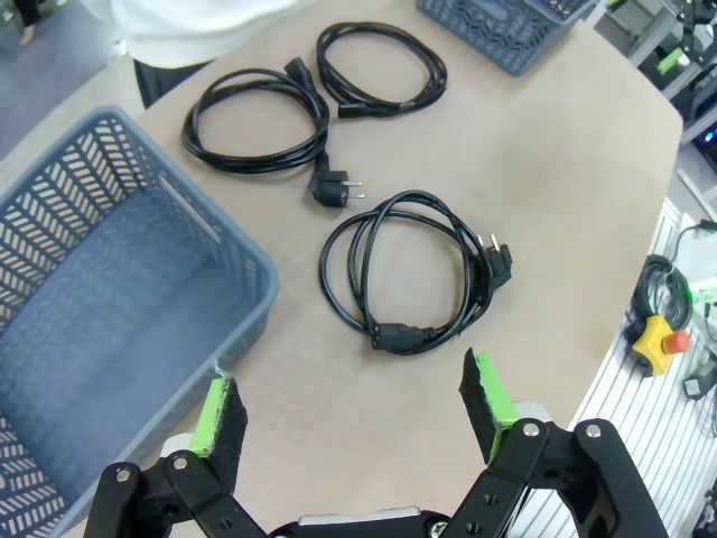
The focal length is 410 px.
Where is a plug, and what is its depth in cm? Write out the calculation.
Pixel: (329, 185)
Edge pixels: (319, 202), (345, 172)
Apparent span = √((345 − 319)² + (202 − 172)²) = 40 px
True span ≈ 4.0 cm
Depth = focal length × true span ÷ apparent span = 410 × 4.0 ÷ 40 = 41.0 cm
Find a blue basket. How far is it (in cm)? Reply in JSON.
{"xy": [136, 288], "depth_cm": 34.7}
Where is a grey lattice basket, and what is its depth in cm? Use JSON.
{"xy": [513, 33], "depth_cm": 45.6}
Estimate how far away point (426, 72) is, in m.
0.49
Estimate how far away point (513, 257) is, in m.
0.43
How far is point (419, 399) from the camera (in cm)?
36.9
